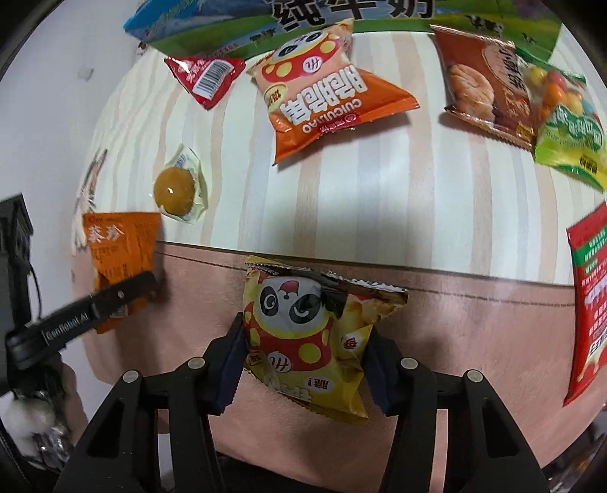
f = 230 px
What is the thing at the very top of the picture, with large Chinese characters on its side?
It is a carton of pure milk, going by the Chinese writing on it.
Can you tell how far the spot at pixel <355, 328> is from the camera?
3.3 inches
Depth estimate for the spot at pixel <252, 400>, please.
5.8 inches
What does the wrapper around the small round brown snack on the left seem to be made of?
Clear plastic
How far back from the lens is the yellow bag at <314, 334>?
3.4 inches
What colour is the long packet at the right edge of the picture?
The long packet at the right edge is mostly red.
